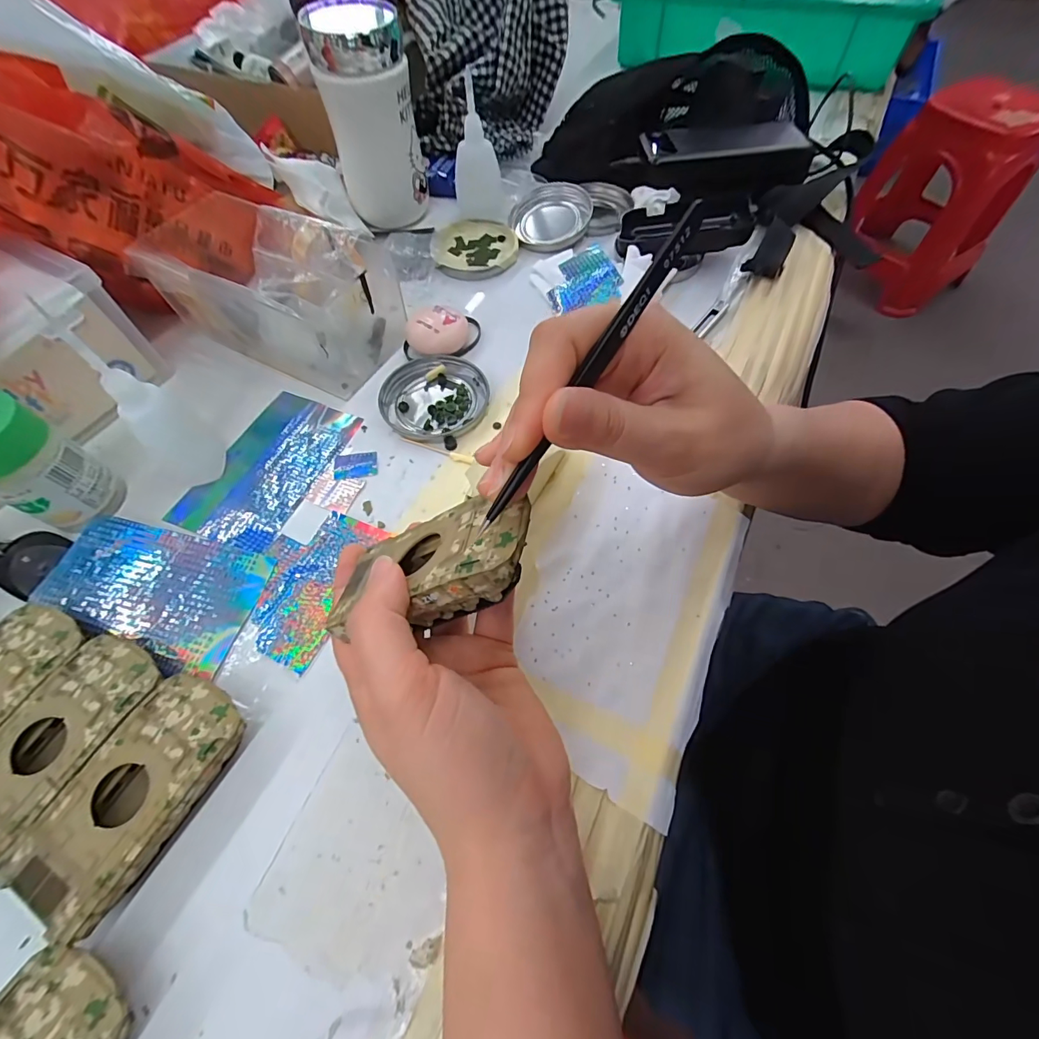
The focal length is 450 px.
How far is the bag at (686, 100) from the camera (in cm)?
45.9
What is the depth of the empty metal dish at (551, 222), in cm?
43.3
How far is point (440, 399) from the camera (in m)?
0.333
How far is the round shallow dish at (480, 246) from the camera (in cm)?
42.6
